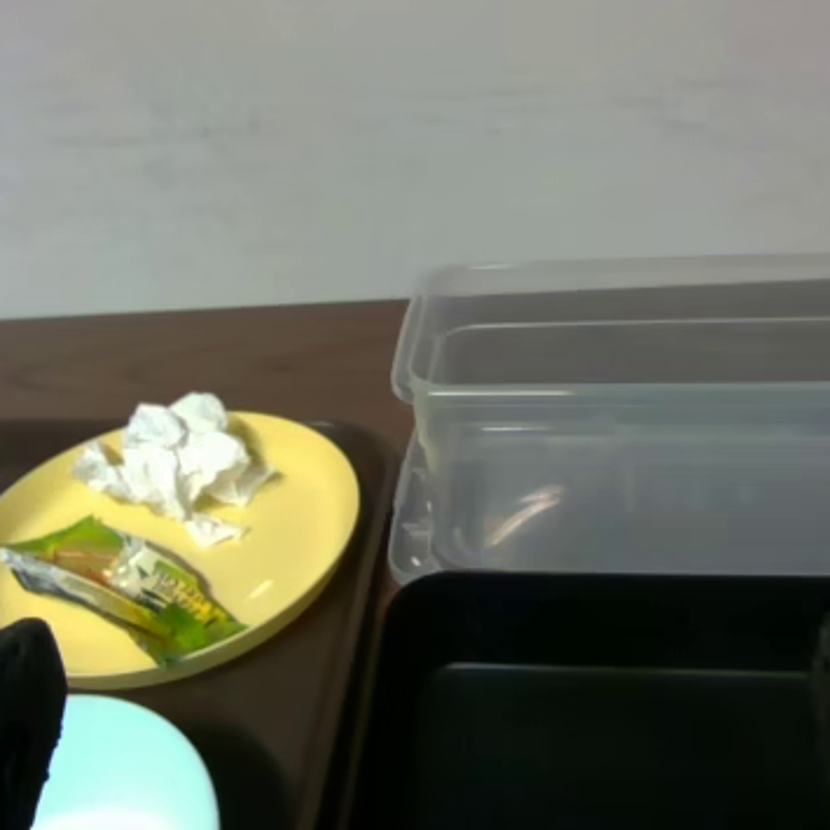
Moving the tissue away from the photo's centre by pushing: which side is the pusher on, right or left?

Right.

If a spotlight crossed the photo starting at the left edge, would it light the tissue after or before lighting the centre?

Before.

